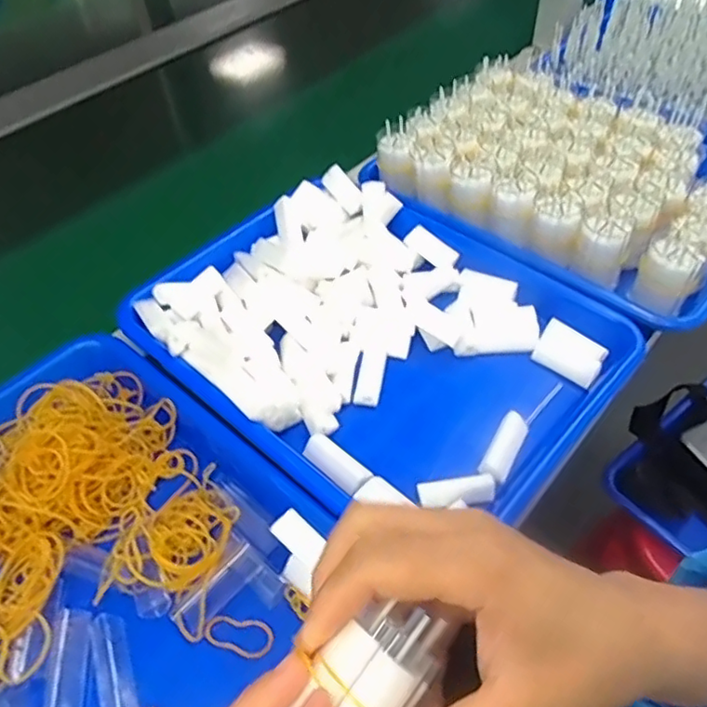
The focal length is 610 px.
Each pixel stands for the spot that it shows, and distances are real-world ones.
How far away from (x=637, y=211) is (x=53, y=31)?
129.3 cm

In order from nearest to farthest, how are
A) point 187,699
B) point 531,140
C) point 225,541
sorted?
1. point 187,699
2. point 225,541
3. point 531,140

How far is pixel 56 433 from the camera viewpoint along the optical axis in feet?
1.25

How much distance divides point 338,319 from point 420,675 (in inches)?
11.47

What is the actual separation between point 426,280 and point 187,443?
0.22 meters

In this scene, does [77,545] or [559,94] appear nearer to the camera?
[77,545]

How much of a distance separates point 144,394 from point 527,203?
32.9cm

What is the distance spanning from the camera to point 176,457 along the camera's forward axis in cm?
41.0

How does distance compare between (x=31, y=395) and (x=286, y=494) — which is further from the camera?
(x=31, y=395)

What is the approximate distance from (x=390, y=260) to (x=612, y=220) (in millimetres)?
174

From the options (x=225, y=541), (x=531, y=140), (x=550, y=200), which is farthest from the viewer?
(x=531, y=140)

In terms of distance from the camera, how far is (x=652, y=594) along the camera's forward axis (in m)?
0.25

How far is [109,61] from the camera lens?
1310mm

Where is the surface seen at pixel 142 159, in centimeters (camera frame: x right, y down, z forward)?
(-50.8, -46.8, 146.2)

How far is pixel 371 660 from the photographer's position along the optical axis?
21.1cm

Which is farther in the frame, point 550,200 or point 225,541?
point 550,200

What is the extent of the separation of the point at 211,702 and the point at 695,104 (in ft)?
2.30

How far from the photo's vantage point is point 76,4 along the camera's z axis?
1.24 metres

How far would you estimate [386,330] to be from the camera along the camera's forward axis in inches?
18.22

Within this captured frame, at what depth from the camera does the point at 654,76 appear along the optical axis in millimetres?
657

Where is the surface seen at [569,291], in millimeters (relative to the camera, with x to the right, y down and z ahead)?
(165, -47, 462)

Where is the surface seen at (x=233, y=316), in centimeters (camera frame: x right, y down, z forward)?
(-9.1, -2.8, 45.7)

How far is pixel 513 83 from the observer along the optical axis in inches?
23.88
